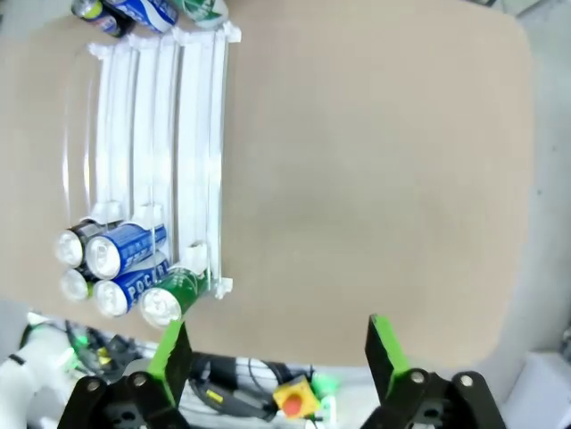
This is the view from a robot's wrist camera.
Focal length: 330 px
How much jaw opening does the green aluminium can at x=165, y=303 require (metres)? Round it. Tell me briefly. Around 0.05 m across.
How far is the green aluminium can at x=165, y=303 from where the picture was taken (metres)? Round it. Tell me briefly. 0.34 m, roughly.
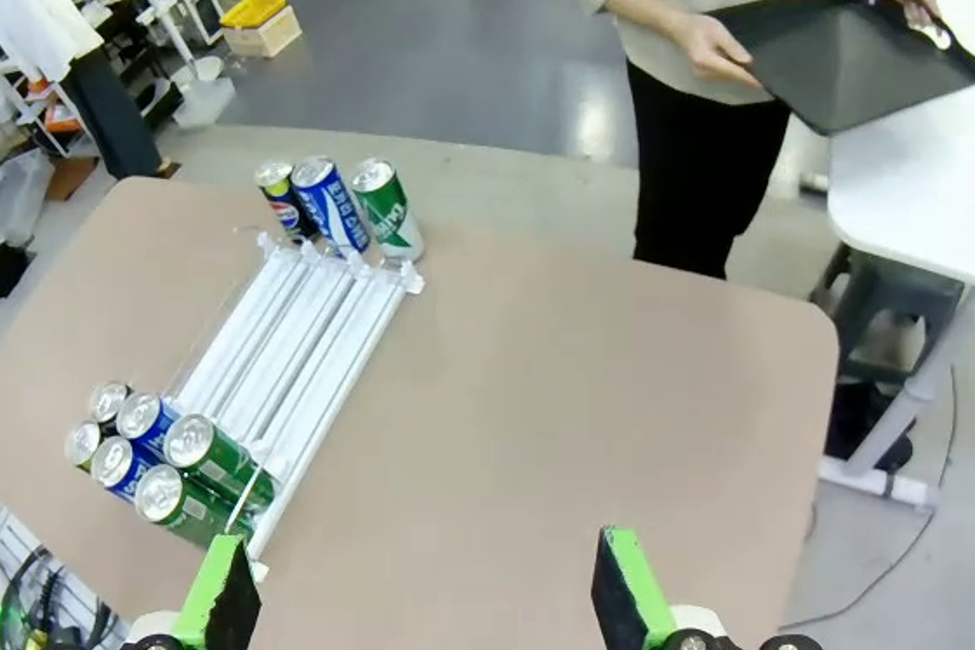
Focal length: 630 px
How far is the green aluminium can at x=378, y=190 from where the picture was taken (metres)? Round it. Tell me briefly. 0.66 m, roughly.
